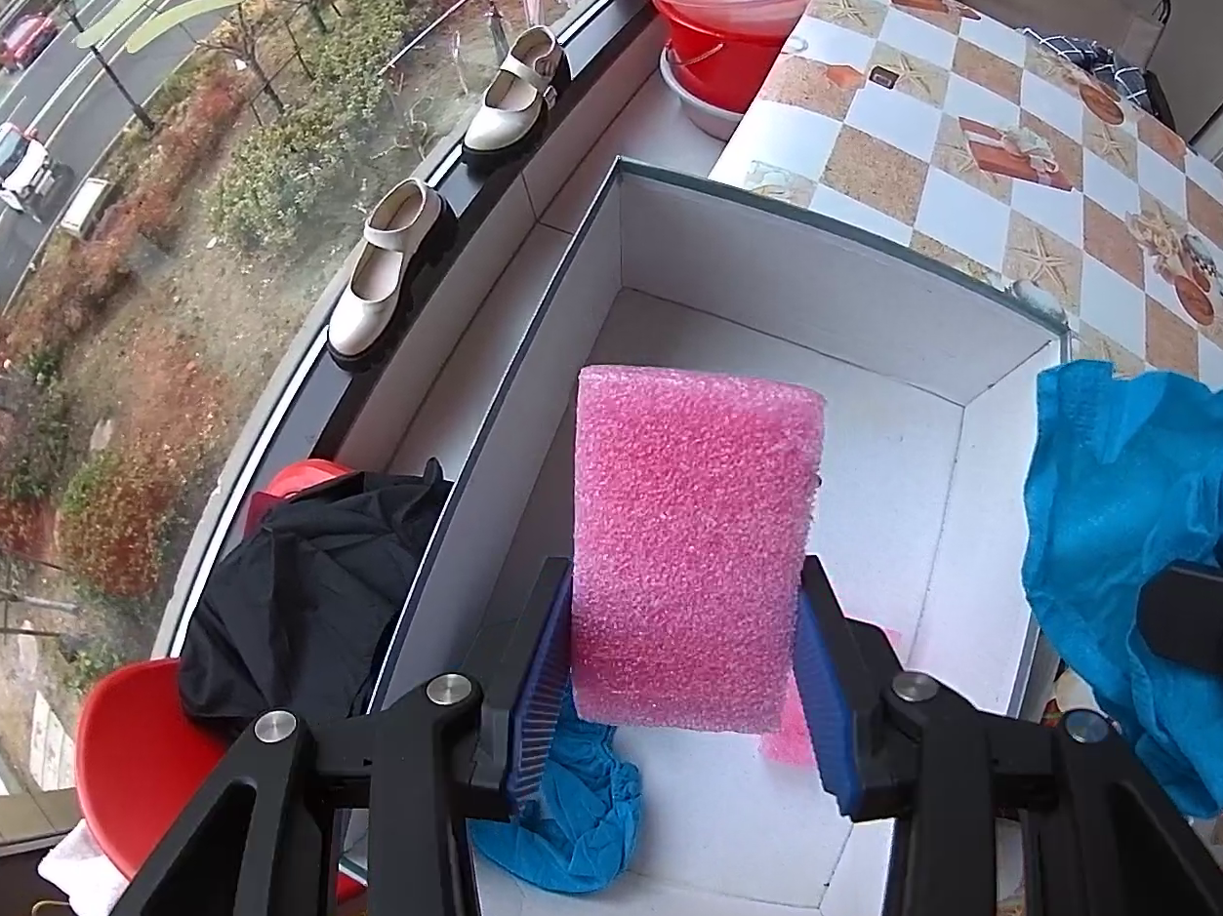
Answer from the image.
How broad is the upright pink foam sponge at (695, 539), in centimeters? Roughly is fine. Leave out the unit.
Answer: 4
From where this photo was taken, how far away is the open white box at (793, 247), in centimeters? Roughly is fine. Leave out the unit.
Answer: 24
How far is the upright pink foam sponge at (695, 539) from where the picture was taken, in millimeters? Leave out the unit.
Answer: 105
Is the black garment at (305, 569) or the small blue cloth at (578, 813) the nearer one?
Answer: small blue cloth
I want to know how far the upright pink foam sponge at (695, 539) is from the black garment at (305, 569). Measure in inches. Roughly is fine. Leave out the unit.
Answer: 17
